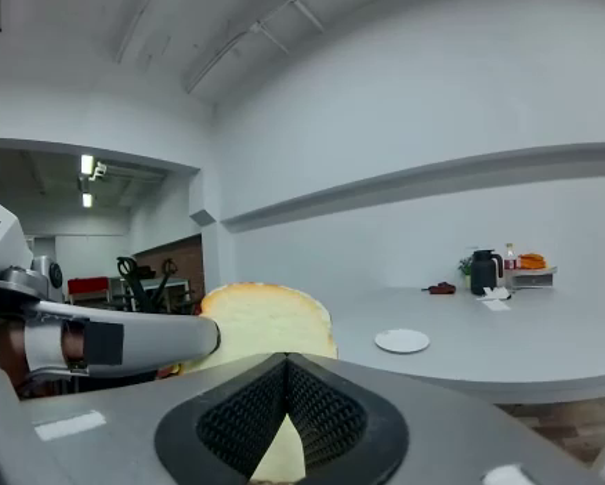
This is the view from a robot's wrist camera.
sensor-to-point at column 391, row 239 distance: 130 cm
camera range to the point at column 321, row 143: 142 cm
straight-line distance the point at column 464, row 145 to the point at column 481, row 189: 27 cm
